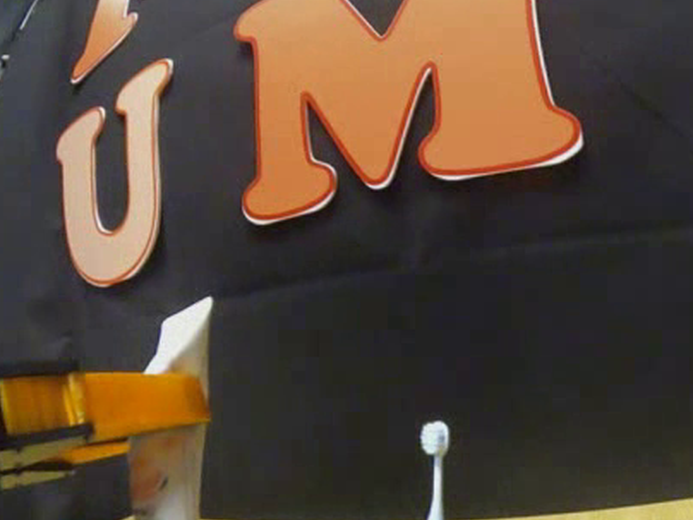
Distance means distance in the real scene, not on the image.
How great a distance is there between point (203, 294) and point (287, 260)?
142 millimetres

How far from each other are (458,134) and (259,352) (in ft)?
1.21

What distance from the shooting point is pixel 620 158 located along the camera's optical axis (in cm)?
47.9

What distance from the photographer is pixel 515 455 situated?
0.55 m

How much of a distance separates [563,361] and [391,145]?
0.32 meters

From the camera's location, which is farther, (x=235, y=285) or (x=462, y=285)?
(x=235, y=285)

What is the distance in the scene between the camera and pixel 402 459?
23.96 inches

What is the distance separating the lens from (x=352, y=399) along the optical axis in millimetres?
627

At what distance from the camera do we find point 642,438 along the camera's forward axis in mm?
483

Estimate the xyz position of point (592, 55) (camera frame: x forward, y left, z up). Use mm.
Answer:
(485, -219, 244)

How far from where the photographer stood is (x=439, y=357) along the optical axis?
22.63 inches

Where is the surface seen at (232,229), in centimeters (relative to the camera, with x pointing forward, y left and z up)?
(67.6, 14.5, 4.6)

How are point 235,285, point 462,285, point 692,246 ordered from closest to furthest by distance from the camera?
point 692,246
point 462,285
point 235,285

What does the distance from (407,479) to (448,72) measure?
1.700 feet

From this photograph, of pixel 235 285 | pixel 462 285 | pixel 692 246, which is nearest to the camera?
pixel 692 246

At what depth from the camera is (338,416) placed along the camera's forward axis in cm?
63.9

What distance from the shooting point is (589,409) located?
1.664ft

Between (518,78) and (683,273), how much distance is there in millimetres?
283

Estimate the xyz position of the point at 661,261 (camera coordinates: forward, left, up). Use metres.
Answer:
(0.467, -0.300, 0.005)

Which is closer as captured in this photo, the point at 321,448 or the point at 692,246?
the point at 692,246

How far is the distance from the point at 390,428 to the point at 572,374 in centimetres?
22.5

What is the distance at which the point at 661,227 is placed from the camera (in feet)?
1.52

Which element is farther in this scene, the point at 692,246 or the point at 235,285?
the point at 235,285
